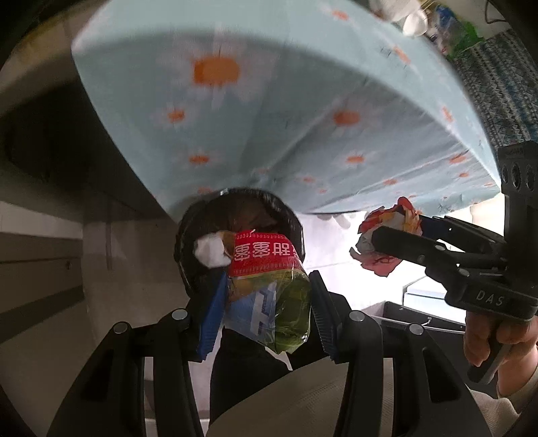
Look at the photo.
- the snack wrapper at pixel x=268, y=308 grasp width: 4.4 cm
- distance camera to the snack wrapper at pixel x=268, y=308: 10.0 cm
